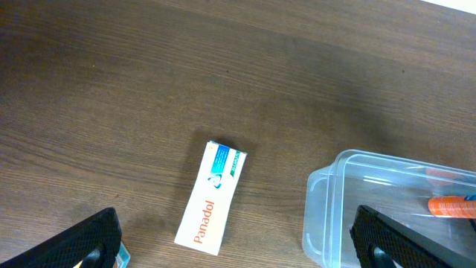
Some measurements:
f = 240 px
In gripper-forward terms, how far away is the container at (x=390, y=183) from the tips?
Approximately 0.209 m.
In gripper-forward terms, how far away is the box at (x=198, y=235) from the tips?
Approximately 0.122 m.
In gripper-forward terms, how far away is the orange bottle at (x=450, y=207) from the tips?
Approximately 0.168 m.
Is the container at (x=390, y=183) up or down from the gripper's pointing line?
Down.
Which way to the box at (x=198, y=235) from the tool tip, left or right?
Left.
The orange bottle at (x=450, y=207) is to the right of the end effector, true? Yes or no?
Yes.
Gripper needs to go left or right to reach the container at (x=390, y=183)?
Right.
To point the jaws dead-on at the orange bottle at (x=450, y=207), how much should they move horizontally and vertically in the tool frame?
Right 0.275 m, down 0.150 m.
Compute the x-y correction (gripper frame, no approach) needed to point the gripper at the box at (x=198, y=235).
Left 0.044 m, down 0.148 m.
